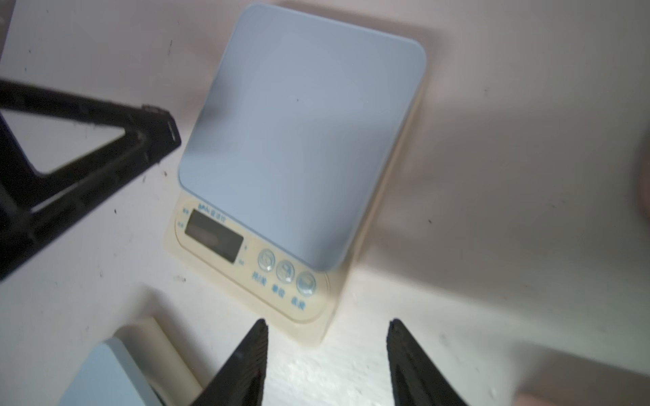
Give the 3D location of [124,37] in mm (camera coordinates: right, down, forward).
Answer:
(-206, -155, 231)

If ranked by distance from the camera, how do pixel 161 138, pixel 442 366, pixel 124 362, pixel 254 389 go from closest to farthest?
pixel 254 389 → pixel 161 138 → pixel 442 366 → pixel 124 362

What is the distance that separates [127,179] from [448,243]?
166mm

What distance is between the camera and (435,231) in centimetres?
13.6

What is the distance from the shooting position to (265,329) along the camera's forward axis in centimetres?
9.0

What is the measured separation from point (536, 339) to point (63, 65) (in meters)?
0.476

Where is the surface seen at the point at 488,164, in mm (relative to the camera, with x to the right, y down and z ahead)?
(93, -19, 130)

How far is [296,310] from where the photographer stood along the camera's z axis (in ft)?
0.447

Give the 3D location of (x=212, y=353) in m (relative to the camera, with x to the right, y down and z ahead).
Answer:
(-0.085, 0.106, 0.170)

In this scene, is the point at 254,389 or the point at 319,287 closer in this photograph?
the point at 254,389

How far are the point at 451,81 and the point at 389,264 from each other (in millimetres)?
112

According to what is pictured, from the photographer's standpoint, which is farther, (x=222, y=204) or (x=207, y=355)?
(x=207, y=355)

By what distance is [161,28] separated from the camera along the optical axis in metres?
0.217

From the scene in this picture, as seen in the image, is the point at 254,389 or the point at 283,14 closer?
the point at 254,389

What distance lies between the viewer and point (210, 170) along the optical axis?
0.483 ft

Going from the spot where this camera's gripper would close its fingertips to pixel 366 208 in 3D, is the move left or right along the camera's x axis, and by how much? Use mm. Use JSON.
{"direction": "right", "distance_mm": 20}

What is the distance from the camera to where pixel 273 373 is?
157mm

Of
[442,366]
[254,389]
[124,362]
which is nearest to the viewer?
[254,389]

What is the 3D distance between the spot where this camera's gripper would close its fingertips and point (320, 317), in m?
0.039

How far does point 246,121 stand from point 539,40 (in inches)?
6.94

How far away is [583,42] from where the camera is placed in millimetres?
124

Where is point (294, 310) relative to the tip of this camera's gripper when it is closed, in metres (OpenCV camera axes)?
(-0.020, 0.011, 0.041)

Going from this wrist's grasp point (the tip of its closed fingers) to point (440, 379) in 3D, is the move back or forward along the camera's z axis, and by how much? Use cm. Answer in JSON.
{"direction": "back", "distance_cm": 3.0}

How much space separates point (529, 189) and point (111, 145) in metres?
0.204

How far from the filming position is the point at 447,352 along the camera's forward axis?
12.9 cm

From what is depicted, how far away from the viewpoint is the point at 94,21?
0.248 meters

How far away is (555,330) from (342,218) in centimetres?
12.0
